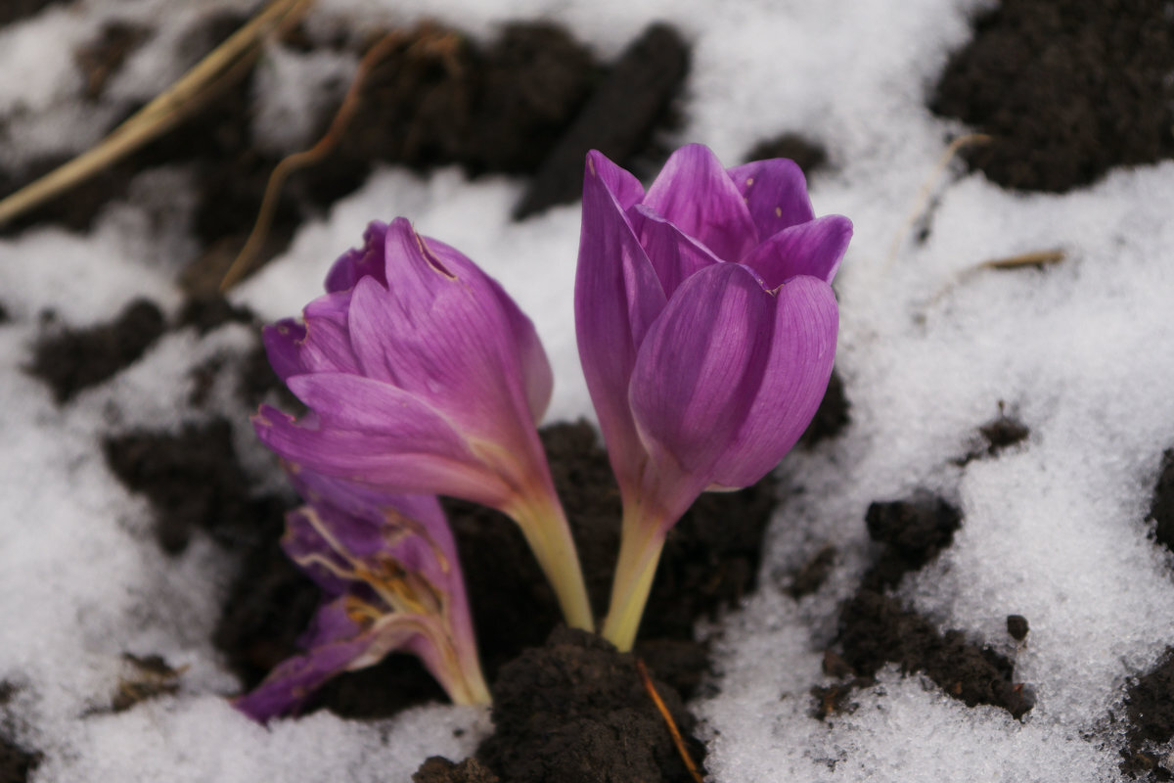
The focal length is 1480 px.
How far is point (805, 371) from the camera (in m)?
0.22
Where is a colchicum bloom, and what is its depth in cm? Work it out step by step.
Position in the image: (699, 335)
Endpoints: (628, 648), (730, 169)
Apparent span = √((730 − 628)² + (648 − 169)²) = 490 px
Real span ≈ 7.5 cm
Distance from the camera = focal length × real span / apparent span = 1480 × 7.5 / 490 = 22.7 cm
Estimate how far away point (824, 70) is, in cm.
34.3
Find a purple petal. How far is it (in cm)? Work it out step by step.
Position in the image: (612, 312)
Endpoints: (599, 153), (624, 490)
Apparent span = √((624 − 599)² + (490 − 153)²) = 338 px
Real span ≈ 5.3 cm
Distance from the camera = focal length × real span / apparent span = 1480 × 5.3 / 338 = 23.2 cm
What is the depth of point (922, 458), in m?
0.28
